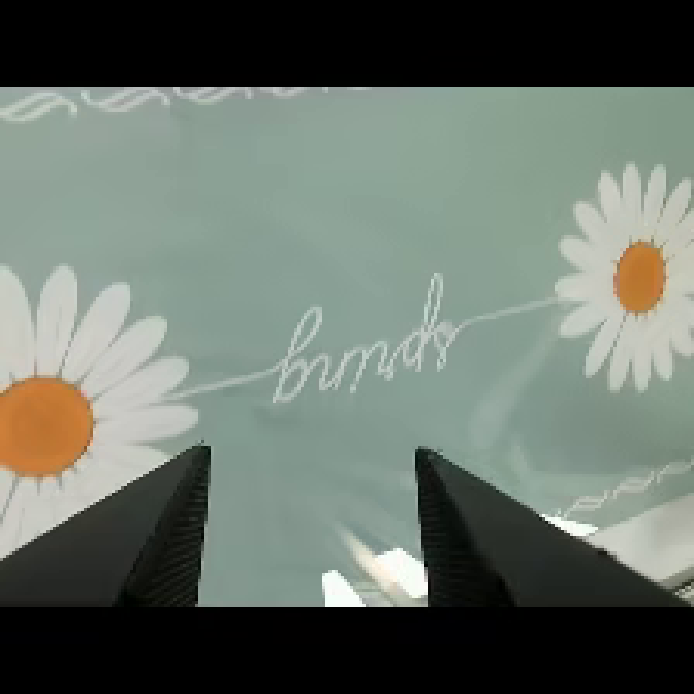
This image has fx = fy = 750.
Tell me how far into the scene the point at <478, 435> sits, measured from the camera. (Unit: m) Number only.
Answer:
0.367
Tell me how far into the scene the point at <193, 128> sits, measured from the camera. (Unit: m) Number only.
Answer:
0.291
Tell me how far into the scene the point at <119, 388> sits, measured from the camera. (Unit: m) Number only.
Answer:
0.289
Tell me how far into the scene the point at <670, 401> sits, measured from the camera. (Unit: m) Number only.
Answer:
0.424
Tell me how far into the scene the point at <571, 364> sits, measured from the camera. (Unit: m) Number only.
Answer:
0.388
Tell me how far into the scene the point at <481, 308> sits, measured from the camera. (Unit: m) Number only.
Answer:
0.359
